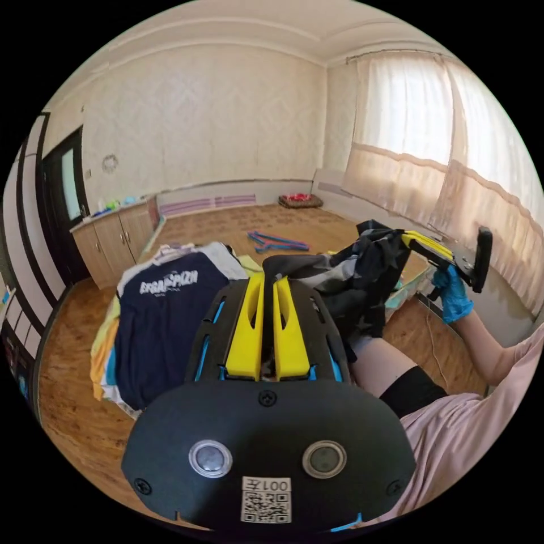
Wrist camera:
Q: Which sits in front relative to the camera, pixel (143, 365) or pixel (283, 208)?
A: Pixel (143, 365).
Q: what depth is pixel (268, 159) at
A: About 6.0 ft.
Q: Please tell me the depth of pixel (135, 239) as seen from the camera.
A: About 4.3 ft.
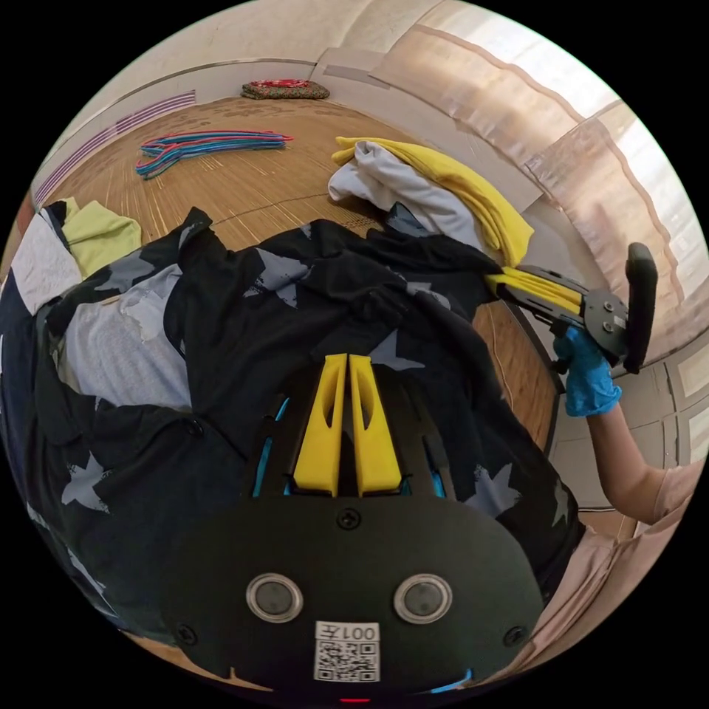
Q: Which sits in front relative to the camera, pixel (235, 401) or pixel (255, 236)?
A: Pixel (235, 401).
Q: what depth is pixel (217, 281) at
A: About 0.5 ft.
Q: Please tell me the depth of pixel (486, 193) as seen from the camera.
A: About 0.6 ft.
